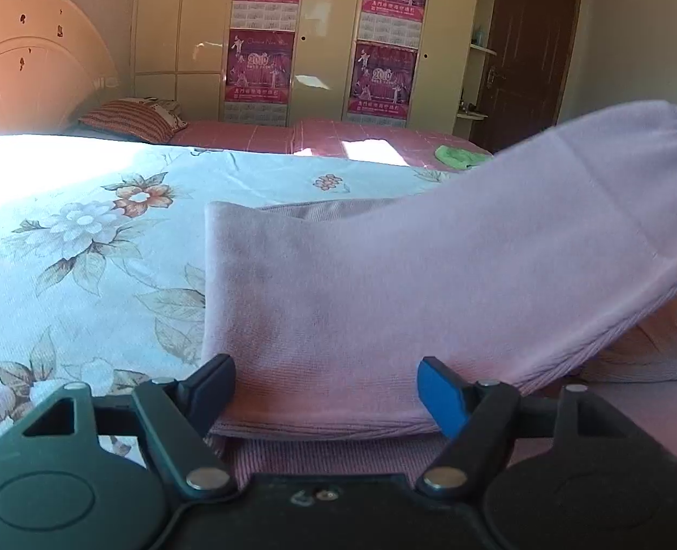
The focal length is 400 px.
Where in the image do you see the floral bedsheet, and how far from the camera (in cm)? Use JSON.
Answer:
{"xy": [41, 253], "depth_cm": 21.6}

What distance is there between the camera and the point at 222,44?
78.75 inches

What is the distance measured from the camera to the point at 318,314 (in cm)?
18.6

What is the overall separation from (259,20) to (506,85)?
1.984 metres

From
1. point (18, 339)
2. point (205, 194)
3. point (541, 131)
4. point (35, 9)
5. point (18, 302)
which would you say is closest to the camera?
point (18, 339)

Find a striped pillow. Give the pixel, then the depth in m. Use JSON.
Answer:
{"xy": [133, 119], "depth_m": 1.364}

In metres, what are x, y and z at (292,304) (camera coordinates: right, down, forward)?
(-0.022, 0.014, 0.193)

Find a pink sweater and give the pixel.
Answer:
[392, 291]

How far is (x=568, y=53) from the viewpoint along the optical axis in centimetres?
264.9

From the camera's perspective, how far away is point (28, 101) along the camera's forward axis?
984 mm

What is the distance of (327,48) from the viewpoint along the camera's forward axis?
2.114m

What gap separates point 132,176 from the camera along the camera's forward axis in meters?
0.334

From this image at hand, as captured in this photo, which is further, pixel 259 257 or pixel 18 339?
pixel 259 257

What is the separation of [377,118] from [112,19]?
1.696m

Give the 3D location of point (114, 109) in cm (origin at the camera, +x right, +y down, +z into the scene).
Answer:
(-90.4, -66.9, 134.7)

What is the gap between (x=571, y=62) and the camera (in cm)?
269.0

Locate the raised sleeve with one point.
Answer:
(608, 205)

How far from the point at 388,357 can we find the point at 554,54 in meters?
3.600

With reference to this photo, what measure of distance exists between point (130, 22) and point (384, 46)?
1.532 metres

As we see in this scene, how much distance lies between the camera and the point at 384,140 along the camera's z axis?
5.339 feet

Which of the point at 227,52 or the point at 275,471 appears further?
the point at 227,52
